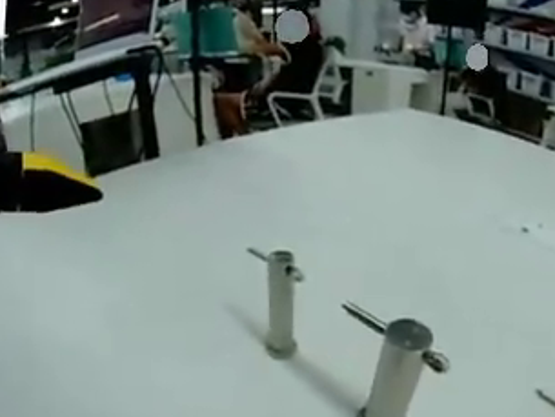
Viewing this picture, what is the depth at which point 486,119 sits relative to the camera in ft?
12.798

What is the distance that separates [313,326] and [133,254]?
0.173 meters

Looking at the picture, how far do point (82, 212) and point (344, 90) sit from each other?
11.580ft

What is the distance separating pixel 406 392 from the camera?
13.8cm

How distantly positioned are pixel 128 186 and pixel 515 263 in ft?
1.459

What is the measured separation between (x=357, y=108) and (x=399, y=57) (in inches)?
53.85

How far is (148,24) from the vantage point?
558 millimetres

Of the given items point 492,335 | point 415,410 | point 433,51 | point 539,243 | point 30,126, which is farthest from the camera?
point 433,51

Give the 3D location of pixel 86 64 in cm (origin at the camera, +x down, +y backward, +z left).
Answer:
(-22.3, -49.3, 27.3)

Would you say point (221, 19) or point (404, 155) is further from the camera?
point (221, 19)

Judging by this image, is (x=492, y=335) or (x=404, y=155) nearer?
(x=492, y=335)

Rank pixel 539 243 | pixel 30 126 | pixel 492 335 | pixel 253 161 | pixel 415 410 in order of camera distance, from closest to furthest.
pixel 415 410
pixel 492 335
pixel 539 243
pixel 253 161
pixel 30 126

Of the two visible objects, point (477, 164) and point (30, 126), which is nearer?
point (477, 164)

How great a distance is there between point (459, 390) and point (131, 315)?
21.2 cm

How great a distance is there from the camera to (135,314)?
242 millimetres

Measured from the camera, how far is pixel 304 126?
0.753 m

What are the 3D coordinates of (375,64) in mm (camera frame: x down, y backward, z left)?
(-1336, -3293, -886)

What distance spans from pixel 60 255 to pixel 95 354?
0.490 ft

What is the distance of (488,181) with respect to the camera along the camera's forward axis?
504 mm

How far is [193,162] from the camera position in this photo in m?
0.547

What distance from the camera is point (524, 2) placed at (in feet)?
12.909

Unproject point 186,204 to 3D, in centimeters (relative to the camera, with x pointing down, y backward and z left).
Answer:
(-0.5, -40.7, 9.7)

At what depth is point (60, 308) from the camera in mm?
245
